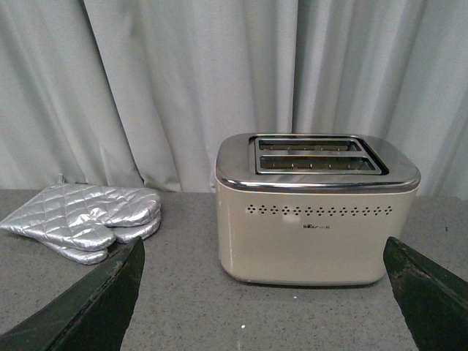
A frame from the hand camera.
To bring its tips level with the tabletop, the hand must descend twenty-eight centimetres.
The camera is thirty-five centimetres above the tabletop.
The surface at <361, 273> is four centimetres above the tabletop.
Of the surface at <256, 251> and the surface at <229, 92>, the surface at <229, 92> is higher.
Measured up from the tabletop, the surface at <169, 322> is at zero centimetres.
